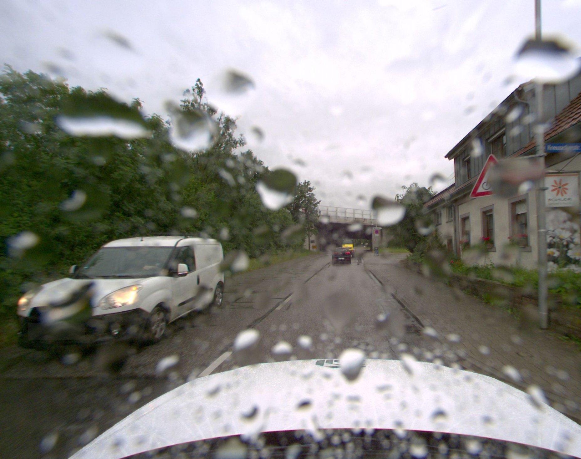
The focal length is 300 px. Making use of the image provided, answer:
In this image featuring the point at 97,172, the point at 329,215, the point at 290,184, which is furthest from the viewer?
the point at 329,215

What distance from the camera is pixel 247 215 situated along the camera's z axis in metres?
29.0

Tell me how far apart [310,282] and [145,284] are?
8.11 m

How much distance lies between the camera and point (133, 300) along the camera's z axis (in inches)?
190

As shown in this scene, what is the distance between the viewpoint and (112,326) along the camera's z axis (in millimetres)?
4680

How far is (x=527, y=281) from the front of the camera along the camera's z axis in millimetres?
5396

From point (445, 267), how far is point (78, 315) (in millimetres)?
10506

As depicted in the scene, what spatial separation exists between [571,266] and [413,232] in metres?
12.5

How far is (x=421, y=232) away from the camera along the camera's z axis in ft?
59.1

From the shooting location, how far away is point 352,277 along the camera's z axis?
14.2 m

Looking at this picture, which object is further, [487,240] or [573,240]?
[487,240]

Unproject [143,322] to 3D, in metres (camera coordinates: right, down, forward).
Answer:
(-2.15, 1.38, 4.88)

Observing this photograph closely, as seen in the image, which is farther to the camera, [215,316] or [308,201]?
[308,201]

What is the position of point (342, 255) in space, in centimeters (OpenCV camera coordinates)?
(470, 227, 2624)

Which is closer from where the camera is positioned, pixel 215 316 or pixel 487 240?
pixel 215 316

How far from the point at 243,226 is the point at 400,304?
2118 cm

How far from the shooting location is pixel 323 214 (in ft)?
239

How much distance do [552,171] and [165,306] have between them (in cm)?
995

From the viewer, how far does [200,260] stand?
6.98 m

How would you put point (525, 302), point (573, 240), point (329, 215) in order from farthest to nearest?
point (329, 215) → point (573, 240) → point (525, 302)

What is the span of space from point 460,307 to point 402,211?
13.1 metres

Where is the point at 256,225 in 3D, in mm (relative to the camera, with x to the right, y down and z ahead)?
(-3014, -356, 29800)

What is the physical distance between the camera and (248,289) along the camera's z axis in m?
11.1
